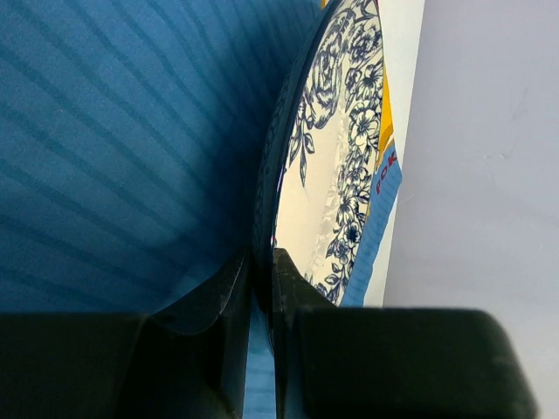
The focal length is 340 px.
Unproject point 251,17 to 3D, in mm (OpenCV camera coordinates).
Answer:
(-11, -90, 154)

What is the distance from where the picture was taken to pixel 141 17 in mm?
107

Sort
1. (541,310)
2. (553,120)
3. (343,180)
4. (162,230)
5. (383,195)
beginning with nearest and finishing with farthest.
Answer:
(162,230) → (343,180) → (383,195) → (553,120) → (541,310)

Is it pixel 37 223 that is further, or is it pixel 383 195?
pixel 383 195

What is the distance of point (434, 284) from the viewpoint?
63.6 centimetres

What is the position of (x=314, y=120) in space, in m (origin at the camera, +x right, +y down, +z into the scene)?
(0.023, -0.055, 0.198)

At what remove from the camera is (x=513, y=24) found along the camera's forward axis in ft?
1.582

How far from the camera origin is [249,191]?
0.586ft

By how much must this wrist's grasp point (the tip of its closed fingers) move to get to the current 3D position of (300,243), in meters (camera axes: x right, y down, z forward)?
(0.022, 0.002, 0.079)

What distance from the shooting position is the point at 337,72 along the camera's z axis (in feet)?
0.674

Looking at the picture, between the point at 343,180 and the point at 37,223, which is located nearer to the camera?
the point at 37,223

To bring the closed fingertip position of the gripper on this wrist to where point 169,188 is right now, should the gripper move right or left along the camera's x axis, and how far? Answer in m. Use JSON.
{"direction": "left", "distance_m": 0.035}

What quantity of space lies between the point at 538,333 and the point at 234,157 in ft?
2.153

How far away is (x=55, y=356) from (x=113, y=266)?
0.296 ft

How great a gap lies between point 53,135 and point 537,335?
730 mm

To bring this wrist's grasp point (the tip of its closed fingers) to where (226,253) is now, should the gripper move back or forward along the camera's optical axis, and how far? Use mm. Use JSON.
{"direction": "forward", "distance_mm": 22}

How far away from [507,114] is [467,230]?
0.194m

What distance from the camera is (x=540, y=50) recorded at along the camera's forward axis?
47.5 cm

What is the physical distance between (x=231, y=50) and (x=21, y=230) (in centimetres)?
10.7

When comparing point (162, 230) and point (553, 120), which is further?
point (553, 120)

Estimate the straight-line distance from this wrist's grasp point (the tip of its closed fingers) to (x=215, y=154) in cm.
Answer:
4.8

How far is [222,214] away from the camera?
0.162 metres

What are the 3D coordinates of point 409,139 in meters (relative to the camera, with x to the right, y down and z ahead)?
(0.231, -0.132, 0.590)

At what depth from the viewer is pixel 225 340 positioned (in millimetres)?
79

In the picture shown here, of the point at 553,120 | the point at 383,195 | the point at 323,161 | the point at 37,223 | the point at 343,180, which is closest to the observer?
the point at 37,223

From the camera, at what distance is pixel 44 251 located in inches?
3.72
